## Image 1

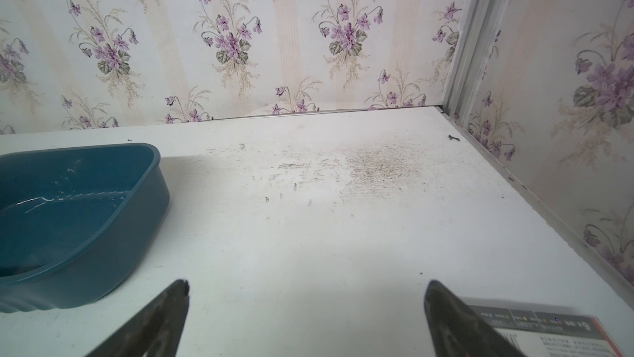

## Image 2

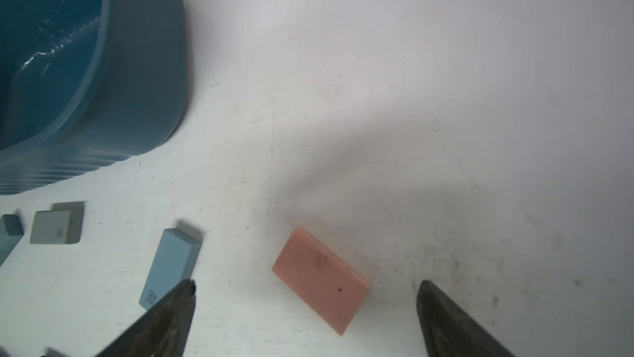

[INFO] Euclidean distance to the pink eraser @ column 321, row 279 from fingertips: 2 centimetres.
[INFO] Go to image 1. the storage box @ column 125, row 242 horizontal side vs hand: Left.
